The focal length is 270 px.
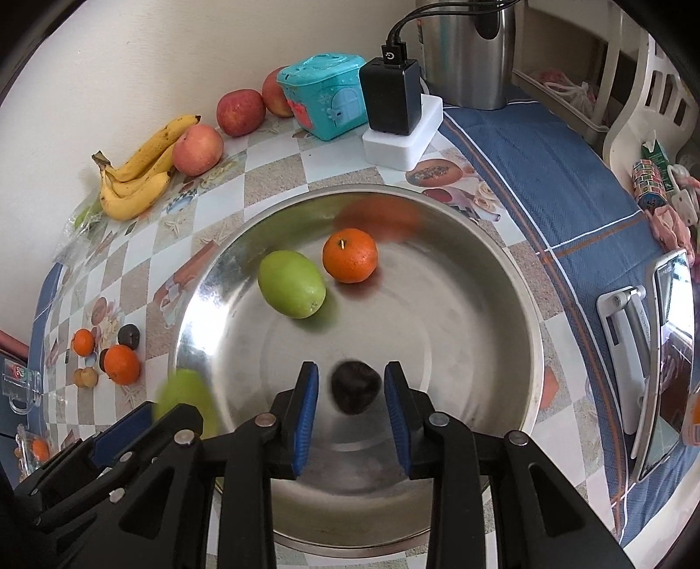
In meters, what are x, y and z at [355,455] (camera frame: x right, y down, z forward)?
(0.004, 0.093, 0.143)

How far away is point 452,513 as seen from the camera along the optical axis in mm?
42

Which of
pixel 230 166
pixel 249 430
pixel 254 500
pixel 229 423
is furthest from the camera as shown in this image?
pixel 230 166

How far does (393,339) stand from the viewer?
0.546 ft

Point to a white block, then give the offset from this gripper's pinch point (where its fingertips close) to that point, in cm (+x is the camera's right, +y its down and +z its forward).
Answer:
(404, 149), offset (4.6, -16.4, 6.8)

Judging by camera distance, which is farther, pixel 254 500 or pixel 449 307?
pixel 449 307

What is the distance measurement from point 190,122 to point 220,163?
0.097 m

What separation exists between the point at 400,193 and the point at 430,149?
0.348 ft

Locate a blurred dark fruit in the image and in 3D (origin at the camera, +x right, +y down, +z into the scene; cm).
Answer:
[353, 388], at (0.3, 5.3, 15.7)

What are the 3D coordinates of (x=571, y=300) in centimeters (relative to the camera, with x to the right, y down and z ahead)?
(16.2, 0.0, 14.6)

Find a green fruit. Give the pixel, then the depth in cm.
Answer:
[291, 283], 15.8 cm

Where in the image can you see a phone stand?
[630,350]

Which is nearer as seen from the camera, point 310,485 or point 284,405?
point 284,405

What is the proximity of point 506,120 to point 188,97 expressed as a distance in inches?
18.46

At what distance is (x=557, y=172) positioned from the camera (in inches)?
7.42

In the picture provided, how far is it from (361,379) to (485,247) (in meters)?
0.109

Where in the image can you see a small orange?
(350,255)

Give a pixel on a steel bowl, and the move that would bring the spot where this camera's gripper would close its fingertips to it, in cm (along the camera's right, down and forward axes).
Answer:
[503, 272], offset (8.8, -5.3, 0.6)

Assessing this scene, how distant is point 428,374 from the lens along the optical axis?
6.03 inches

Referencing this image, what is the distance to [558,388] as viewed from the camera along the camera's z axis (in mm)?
128

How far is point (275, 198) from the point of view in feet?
0.765

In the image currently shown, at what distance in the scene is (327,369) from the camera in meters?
0.167

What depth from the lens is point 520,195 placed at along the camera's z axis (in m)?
0.186
